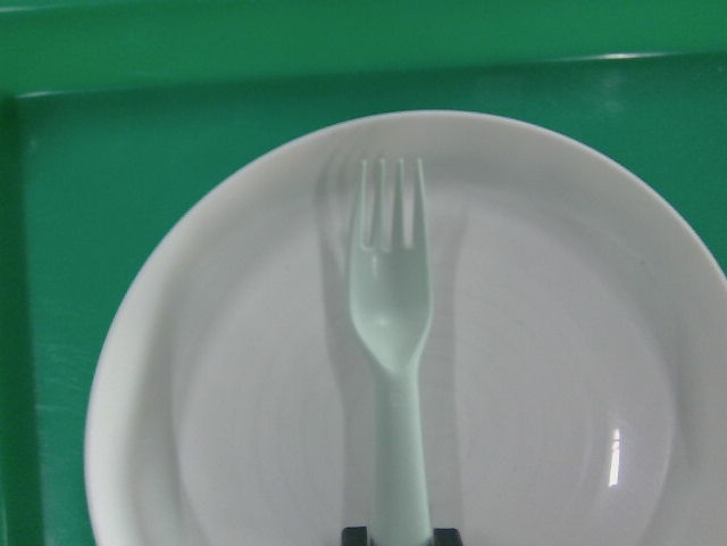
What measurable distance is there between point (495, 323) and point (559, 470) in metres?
0.048

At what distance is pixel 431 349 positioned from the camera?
15.9 cm

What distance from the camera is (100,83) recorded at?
0.518 ft

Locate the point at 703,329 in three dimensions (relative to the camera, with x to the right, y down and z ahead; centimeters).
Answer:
(9.8, 1.5, 15.2)

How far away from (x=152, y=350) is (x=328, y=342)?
4.9 cm

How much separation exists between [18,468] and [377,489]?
0.109 metres

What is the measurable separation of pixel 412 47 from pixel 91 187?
0.105 m

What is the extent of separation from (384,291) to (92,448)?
0.089 m

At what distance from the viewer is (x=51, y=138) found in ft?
0.527

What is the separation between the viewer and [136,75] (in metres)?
0.156

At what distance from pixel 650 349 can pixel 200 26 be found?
15.8cm

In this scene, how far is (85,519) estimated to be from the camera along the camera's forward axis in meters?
0.160

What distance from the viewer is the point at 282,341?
0.158 meters

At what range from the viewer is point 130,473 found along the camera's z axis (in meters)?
0.146

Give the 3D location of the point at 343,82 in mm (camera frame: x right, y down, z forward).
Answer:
(-6, -59, 162)

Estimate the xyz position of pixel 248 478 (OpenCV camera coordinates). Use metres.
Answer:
(-0.034, 0.060, 0.157)

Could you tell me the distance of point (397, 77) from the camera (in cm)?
16.2

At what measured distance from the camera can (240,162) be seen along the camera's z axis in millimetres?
162
